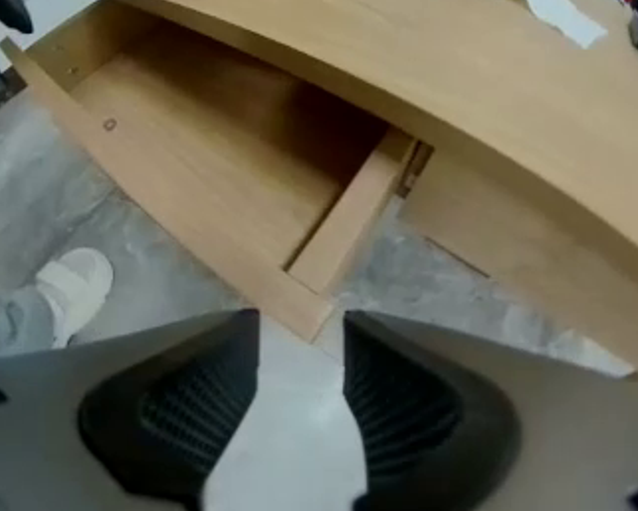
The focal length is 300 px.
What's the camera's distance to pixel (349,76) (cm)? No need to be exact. Approx. 11 cm.
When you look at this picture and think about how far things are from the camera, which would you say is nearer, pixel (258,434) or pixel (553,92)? Pixel (553,92).
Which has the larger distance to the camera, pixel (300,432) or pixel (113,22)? Pixel (300,432).
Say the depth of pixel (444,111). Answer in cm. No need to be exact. Approx. 10 cm.
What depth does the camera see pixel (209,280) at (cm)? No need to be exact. Approx. 52 cm.
